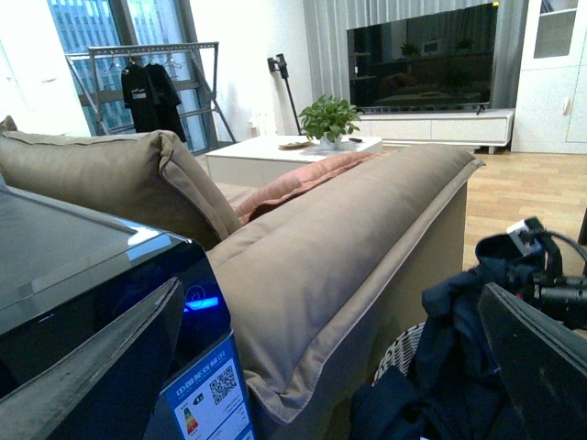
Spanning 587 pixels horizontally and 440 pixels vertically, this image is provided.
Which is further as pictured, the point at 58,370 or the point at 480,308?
the point at 480,308

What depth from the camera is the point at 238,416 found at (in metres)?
0.356

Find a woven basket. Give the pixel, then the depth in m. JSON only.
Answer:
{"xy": [397, 353], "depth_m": 0.747}

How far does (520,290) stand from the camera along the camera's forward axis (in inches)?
15.96

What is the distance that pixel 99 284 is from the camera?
0.838 ft

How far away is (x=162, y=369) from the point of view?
0.089 m

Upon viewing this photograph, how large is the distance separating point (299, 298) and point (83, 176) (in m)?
0.511

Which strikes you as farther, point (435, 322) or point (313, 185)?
point (313, 185)

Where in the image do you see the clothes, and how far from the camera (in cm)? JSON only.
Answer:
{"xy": [449, 367], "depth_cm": 45.4}

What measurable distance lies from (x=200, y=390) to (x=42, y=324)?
14.1cm

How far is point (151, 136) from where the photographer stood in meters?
0.628

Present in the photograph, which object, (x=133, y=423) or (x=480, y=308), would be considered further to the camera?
(x=480, y=308)

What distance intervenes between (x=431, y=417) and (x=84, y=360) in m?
0.471

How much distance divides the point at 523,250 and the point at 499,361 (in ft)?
1.317

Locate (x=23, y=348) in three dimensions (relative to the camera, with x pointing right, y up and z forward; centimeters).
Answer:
(-16.1, -7.4, 21.7)

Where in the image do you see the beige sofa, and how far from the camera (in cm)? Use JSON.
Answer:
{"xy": [348, 237], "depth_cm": 59.5}

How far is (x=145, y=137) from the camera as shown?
2.120 ft

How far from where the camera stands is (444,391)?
456 millimetres

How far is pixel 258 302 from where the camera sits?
0.436 metres

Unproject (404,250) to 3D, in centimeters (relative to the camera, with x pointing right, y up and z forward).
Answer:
(20.8, -4.7, 68.7)
